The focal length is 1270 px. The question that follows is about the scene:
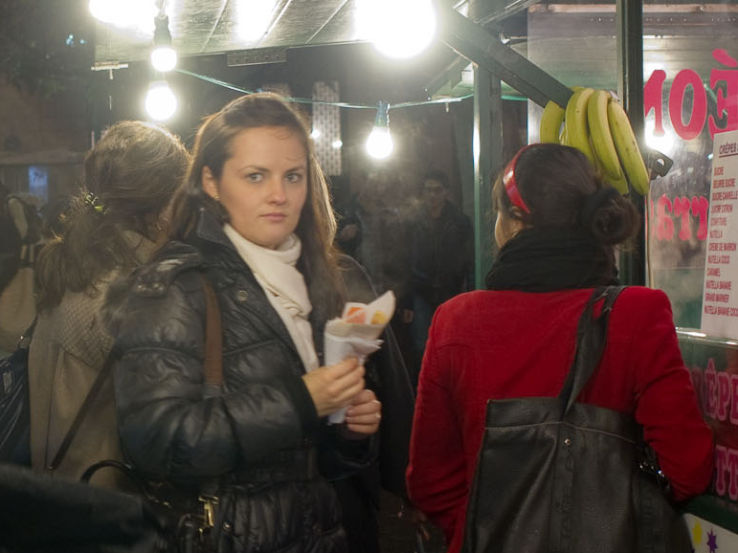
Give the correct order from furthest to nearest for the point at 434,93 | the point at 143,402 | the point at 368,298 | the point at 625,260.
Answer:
the point at 434,93 > the point at 625,260 > the point at 368,298 > the point at 143,402

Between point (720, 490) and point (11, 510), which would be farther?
point (720, 490)

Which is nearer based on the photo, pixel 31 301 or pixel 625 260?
pixel 31 301

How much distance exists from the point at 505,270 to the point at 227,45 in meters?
2.93

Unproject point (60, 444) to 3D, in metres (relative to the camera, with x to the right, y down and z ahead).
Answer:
(-0.90, 0.50, 3.64)

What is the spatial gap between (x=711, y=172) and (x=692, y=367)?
0.68 metres

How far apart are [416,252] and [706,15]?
2.01m

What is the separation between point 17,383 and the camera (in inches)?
144

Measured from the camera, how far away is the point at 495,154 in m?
5.97

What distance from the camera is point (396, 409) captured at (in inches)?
159

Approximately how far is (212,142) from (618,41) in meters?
1.90

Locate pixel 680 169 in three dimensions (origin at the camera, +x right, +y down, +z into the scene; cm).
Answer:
(126, -44, 549)

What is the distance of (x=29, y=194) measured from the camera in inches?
179

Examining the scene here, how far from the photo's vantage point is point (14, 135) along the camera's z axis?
4.69 m

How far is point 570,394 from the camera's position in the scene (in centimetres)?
348

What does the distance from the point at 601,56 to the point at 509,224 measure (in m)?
3.04

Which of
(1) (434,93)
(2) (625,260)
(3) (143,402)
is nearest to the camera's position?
(3) (143,402)

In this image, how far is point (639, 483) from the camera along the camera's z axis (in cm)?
353

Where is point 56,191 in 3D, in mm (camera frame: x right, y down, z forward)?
(-1098, -301, 4384)

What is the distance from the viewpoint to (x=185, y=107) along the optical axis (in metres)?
4.79

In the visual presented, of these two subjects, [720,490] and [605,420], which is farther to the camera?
[720,490]

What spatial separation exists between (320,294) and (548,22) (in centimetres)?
304

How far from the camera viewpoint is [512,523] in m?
3.48
